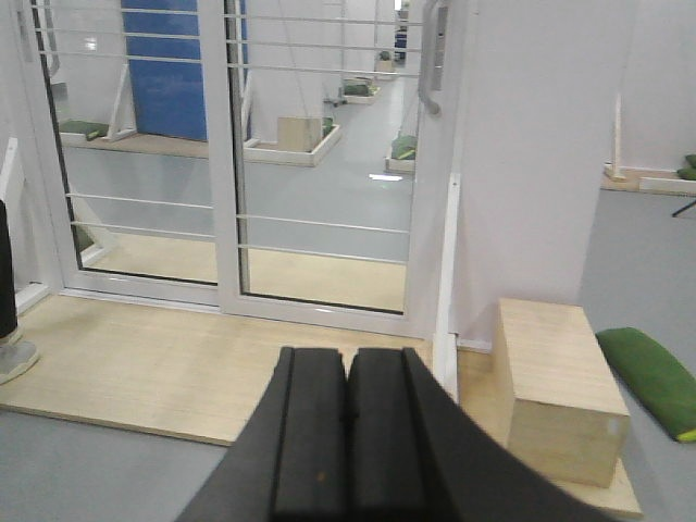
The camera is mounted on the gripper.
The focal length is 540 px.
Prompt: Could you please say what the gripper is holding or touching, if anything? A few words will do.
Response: Nothing, as far as can be seen.

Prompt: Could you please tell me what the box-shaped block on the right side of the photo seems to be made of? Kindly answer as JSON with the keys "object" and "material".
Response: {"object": "box-shaped block", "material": "wood"}

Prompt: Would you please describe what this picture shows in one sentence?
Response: A dark gripper points towards a white-framed glass door with horizontal bars, set beside a white wall panel on a light wooden base, with a wooden block and a green cushion-like object to the right and part of a person at the left edge.

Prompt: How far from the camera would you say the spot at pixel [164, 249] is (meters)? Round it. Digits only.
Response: 1.9

